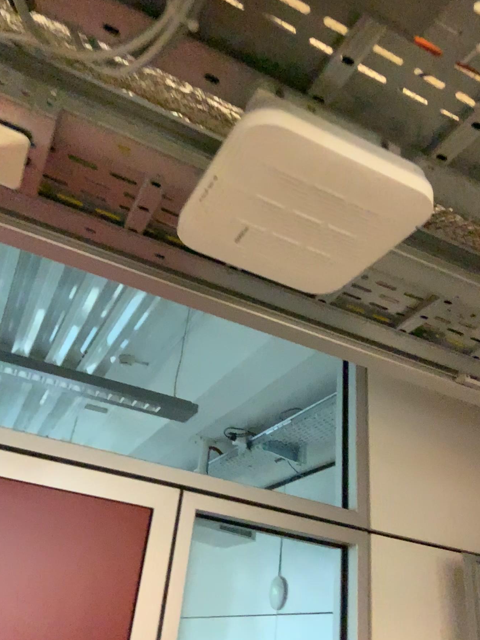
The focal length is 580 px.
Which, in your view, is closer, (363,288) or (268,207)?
(268,207)

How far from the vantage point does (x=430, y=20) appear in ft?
1.37

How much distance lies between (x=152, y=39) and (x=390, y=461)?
1.24m

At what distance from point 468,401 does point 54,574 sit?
0.91 meters

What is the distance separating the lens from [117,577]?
1.10 m

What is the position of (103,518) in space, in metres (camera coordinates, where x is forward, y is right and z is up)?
(1.13, -0.26, -0.38)

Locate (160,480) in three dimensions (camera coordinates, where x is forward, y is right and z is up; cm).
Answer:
(121, -17, -33)

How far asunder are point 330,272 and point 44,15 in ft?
1.31

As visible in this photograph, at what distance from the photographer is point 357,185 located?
55 cm

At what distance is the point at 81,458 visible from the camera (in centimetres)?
116

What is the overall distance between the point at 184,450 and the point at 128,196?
316cm

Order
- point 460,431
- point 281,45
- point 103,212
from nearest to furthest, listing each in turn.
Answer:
point 281,45
point 103,212
point 460,431

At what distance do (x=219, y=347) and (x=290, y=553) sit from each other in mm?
1180

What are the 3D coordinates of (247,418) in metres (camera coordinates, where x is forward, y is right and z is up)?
(3.31, 0.04, -0.56)

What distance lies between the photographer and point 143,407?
234 cm

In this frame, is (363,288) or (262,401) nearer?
(363,288)

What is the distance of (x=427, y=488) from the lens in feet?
4.90

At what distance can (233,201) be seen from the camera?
1.95 feet

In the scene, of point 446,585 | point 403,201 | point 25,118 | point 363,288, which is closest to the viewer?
point 403,201

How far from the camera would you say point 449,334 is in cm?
93

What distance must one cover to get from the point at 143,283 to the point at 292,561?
8.49ft

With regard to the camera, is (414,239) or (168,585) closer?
(414,239)

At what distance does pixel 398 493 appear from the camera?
1455 millimetres
